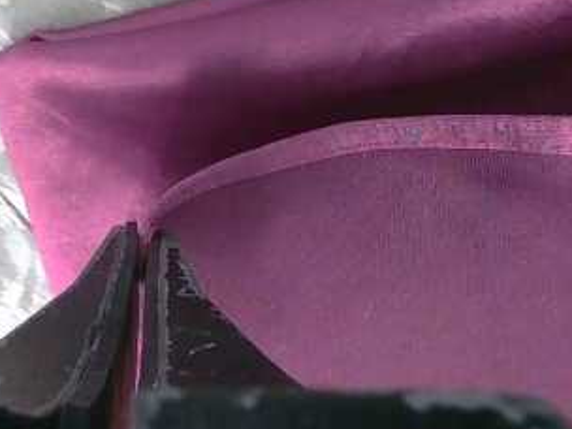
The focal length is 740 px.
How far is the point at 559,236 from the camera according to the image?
0.566ft

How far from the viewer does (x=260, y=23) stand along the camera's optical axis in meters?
0.162

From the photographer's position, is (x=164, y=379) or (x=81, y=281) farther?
(x=81, y=281)

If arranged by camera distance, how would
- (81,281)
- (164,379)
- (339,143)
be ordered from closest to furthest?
(164,379) → (81,281) → (339,143)

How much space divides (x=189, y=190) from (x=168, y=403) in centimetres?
14.2

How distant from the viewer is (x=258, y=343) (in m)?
0.187

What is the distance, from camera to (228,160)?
6.63 inches

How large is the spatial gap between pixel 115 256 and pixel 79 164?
0.061m

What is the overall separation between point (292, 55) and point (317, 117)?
0.60 inches

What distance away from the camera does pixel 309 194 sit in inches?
6.76

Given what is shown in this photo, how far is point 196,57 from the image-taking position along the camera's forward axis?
6.46 inches

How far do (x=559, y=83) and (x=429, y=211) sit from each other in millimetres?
39

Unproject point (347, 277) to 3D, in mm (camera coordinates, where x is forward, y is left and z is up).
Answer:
(179, -14, -15)

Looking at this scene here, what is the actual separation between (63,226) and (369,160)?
3.10 inches

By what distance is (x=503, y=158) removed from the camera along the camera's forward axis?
16.5cm

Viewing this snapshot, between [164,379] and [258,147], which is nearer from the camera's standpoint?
[164,379]

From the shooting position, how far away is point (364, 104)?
0.166 metres

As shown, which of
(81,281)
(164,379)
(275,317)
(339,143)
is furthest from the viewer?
(275,317)

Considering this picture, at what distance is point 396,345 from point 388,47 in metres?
0.072

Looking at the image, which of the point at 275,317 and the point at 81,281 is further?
the point at 275,317

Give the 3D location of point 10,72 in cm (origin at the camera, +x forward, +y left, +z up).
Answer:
(16.9, 6.6, 3.4)

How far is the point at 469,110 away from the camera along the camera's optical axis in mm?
169

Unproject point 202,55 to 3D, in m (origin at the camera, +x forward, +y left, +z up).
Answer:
(0.164, 0.019, 0.036)
